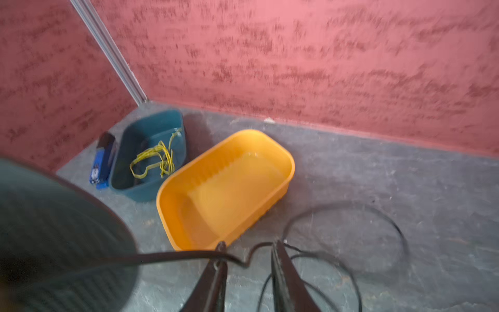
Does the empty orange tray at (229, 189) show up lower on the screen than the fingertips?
No.
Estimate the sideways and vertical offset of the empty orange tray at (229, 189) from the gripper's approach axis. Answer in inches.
1.3 inches left / 5.9 inches down.
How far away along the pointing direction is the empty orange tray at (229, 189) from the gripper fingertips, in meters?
0.243 meters.
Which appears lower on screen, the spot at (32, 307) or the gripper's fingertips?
The spot at (32, 307).
